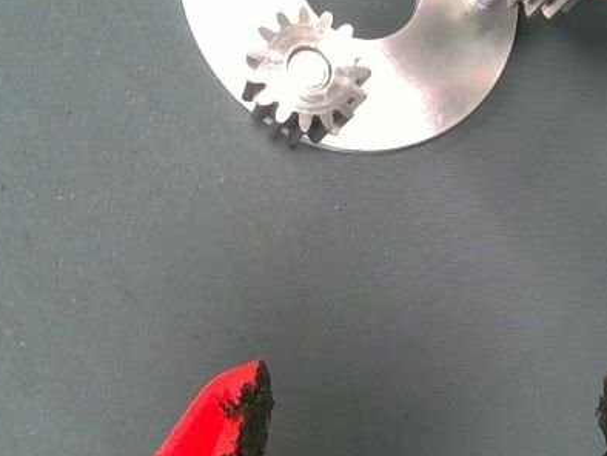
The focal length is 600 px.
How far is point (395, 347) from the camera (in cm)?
23.8
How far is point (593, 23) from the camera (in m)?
0.271
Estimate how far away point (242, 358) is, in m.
0.221
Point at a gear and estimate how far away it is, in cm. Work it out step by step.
Position in the image: (307, 79)
Endpoints: (263, 46), (355, 107)
Size in the image = sqrt((355 - 263)^2 + (107 - 46)^2) = 110 px
Actual size ≈ 3.7 cm
Depth = focal length * actual size / size in the image = 600 * 3.7 / 110 = 20.2 cm
